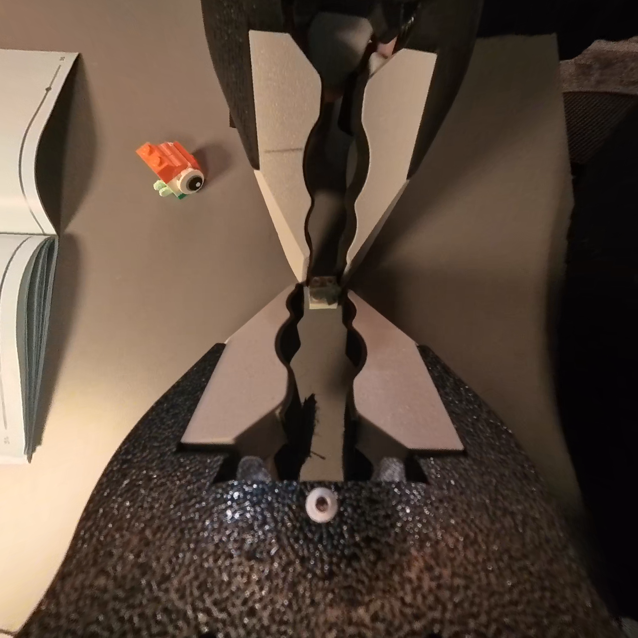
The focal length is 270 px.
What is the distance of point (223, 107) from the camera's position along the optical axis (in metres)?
0.169

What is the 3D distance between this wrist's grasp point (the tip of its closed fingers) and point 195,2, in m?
0.210

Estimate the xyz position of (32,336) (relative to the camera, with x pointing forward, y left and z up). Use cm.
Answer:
(14.6, 15.6, -0.9)

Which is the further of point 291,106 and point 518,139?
point 518,139

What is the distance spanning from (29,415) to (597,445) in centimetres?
30.5

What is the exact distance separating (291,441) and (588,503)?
0.172m

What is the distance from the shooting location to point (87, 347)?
0.152 meters

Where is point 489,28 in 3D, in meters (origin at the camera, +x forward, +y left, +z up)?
(0.176, -0.112, 0.191)

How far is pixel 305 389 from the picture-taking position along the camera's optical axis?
0.509 ft

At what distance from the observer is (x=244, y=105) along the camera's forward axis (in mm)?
98

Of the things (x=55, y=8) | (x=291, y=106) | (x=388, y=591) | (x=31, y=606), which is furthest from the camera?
(x=55, y=8)

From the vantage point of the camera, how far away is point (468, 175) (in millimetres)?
171

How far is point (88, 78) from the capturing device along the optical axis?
0.168 metres

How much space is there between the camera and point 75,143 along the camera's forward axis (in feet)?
0.536

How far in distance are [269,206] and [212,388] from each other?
0.084 m

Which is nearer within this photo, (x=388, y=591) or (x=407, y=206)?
(x=388, y=591)

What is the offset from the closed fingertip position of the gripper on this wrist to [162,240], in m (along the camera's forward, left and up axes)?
(0.008, 0.093, 0.032)

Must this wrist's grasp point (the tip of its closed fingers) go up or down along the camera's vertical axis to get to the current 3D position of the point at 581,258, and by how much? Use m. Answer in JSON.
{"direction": "up", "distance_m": 0.020}

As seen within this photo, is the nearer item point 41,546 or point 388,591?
point 388,591

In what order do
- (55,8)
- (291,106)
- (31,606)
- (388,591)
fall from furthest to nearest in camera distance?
(55,8) > (31,606) > (291,106) > (388,591)

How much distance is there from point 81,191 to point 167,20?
0.413 feet

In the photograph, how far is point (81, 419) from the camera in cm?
14.8

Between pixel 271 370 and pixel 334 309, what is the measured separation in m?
0.082

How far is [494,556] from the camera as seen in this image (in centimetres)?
4.4

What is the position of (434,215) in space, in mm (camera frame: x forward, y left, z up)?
(168, -72, 65)

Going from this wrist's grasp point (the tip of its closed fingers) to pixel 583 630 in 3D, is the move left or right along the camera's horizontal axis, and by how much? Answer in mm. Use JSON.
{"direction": "right", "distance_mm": 38}

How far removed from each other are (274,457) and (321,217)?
0.471 feet
